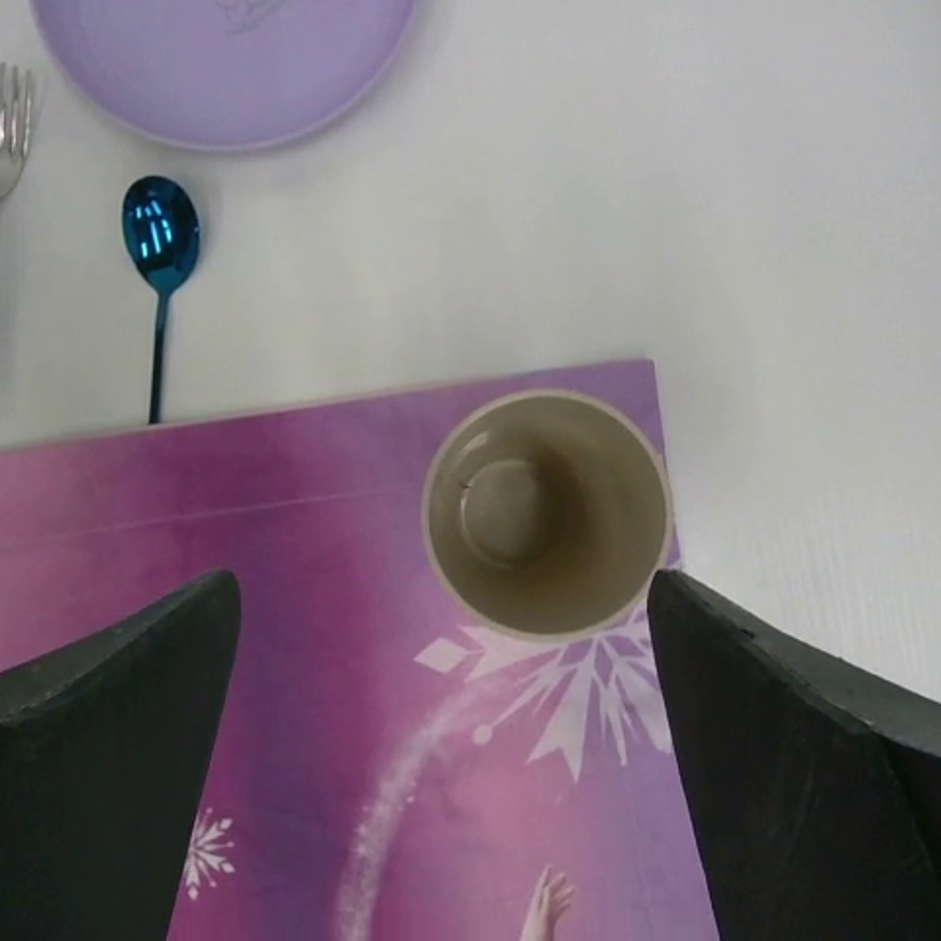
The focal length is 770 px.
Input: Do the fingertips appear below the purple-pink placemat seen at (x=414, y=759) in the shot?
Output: No.
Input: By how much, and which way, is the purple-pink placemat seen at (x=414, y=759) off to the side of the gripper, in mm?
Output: That's 19 mm left.
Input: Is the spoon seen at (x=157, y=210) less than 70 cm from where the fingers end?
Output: Yes
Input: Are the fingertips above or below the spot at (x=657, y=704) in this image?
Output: In the image, the fingertips are above the spot at (x=657, y=704).
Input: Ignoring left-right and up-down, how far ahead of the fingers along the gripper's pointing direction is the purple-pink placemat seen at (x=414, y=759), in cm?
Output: 6 cm ahead.
